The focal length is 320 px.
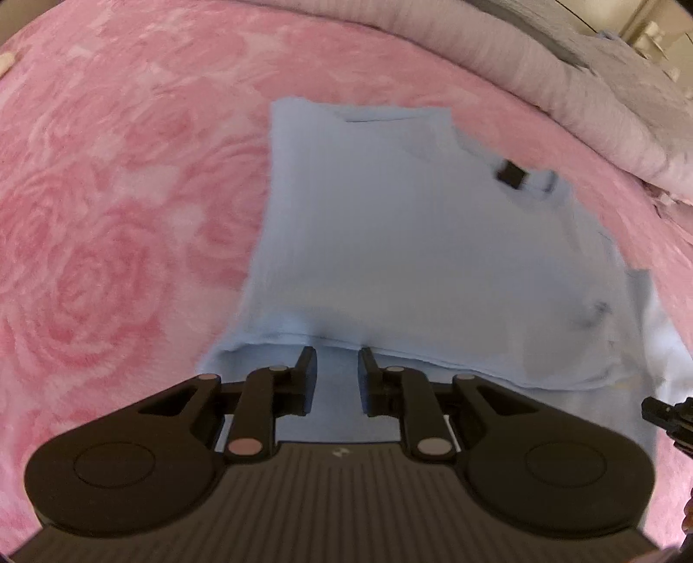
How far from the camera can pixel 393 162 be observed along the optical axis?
9.59 inches

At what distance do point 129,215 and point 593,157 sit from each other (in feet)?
2.223

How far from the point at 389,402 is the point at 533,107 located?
557 millimetres

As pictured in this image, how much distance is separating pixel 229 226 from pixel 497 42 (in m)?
0.468

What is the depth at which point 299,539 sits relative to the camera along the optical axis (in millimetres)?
38

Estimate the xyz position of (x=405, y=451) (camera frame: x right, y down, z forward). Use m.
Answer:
(0.014, 0.036, 0.061)

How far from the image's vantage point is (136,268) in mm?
175

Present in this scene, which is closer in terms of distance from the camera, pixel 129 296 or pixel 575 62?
pixel 129 296

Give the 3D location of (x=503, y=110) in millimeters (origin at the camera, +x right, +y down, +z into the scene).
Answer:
(235, -241, 376)

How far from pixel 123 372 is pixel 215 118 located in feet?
0.708

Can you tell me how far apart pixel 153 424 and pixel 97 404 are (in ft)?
0.394

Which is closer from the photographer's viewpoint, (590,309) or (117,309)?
(117,309)

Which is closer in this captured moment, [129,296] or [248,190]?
[129,296]

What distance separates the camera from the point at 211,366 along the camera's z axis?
0.497ft

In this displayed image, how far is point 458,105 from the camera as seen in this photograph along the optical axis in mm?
344

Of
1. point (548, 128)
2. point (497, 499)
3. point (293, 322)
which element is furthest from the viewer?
point (548, 128)

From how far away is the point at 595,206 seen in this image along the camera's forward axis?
0.351 meters

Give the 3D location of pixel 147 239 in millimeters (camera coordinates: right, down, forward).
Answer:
(-125, -26, 185)

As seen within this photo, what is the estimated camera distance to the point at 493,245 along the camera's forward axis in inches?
9.74

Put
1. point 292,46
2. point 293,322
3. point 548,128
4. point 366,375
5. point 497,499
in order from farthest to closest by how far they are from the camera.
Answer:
point 548,128, point 292,46, point 293,322, point 366,375, point 497,499

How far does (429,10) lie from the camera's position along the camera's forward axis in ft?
1.097

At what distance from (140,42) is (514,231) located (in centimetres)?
50.0

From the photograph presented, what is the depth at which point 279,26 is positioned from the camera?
1.117 feet
